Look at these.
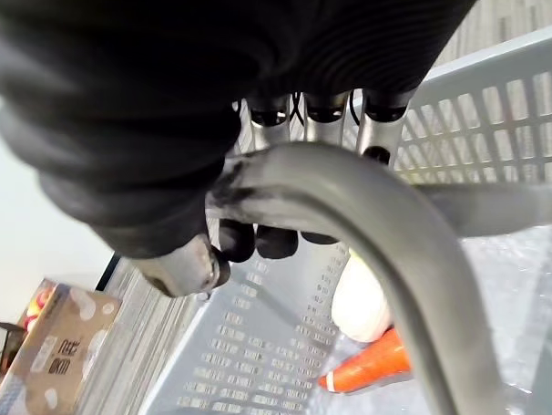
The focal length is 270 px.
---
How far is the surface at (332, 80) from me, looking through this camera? approximately 3.4 inches
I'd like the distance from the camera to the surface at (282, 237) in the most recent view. approximately 4.9 inches
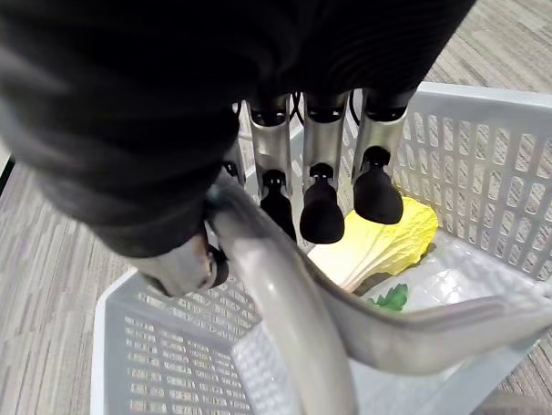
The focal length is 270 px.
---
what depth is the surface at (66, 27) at approximately 1.5 inches
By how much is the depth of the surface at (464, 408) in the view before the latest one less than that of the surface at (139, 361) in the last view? 6.5 inches
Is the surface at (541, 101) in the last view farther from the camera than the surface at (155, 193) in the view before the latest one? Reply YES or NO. YES
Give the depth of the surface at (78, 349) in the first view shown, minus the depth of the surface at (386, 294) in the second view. 22.4 inches
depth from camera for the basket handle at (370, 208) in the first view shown approximately 2.7 inches
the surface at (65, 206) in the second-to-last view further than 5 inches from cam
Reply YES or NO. NO
